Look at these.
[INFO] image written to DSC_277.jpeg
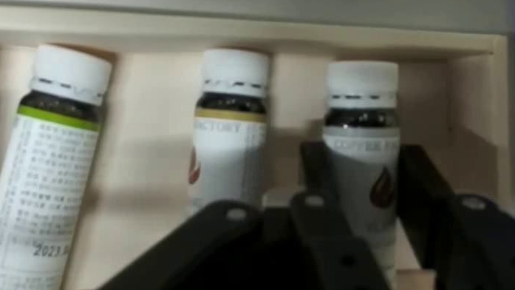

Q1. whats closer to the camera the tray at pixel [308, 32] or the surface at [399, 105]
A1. the tray at pixel [308, 32]

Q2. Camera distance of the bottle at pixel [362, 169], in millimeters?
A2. 157 mm

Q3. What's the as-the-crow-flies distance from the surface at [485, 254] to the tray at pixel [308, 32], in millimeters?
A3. 95 mm

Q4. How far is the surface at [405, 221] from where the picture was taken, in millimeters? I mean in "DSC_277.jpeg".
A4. 160 mm

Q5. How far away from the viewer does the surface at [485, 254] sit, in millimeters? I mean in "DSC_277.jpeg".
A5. 100 mm

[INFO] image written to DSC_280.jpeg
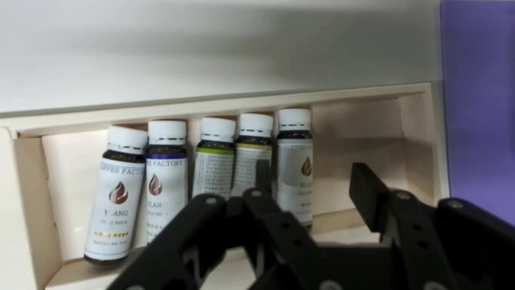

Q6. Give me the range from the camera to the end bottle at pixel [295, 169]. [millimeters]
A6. 194 mm

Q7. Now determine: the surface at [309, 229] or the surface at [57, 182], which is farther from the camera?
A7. the surface at [309, 229]

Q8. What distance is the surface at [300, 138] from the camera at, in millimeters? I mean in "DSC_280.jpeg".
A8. 195 mm

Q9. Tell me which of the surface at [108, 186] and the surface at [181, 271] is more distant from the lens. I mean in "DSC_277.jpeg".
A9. the surface at [108, 186]

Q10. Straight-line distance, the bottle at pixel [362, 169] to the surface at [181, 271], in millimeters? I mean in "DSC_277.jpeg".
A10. 73 mm

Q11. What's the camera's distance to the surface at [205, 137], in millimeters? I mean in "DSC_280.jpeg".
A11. 189 mm

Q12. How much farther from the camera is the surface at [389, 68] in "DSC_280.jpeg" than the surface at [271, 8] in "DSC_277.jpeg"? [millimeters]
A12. 36 mm

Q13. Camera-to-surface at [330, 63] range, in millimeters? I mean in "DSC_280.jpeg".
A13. 215 mm

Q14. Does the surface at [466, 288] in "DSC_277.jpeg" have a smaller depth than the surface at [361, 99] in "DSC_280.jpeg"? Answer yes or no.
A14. yes

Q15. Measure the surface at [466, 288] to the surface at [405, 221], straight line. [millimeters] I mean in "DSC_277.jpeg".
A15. 50 mm

